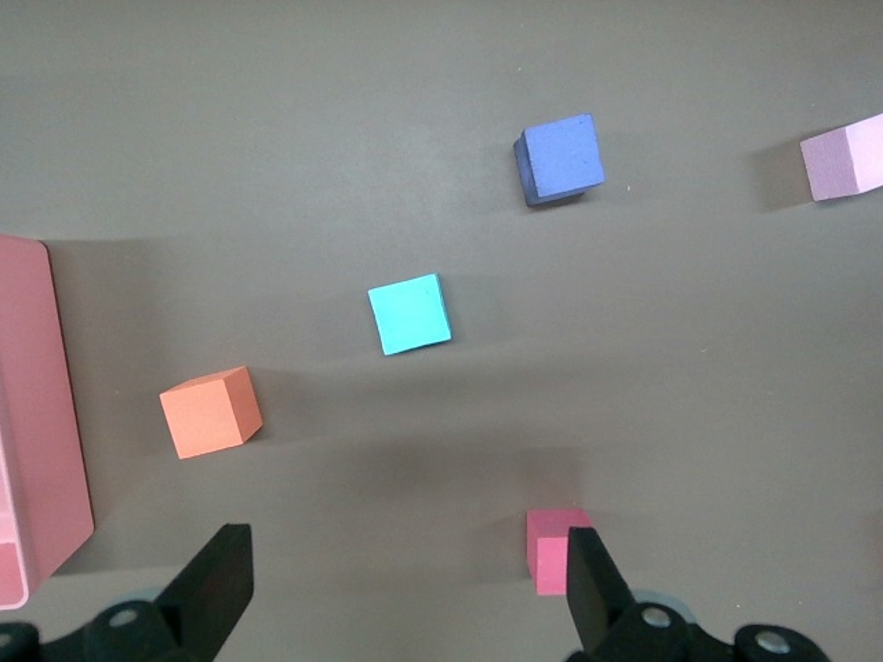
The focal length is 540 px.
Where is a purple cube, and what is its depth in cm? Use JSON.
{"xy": [836, 163], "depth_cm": 47.4}
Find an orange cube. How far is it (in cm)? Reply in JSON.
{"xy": [210, 413], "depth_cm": 47.1}
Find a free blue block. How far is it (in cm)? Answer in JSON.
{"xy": [413, 313], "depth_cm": 46.6}
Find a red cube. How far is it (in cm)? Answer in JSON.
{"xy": [555, 549], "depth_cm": 50.0}
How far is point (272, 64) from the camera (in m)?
0.495
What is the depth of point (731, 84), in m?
0.503
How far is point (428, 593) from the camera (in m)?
0.568
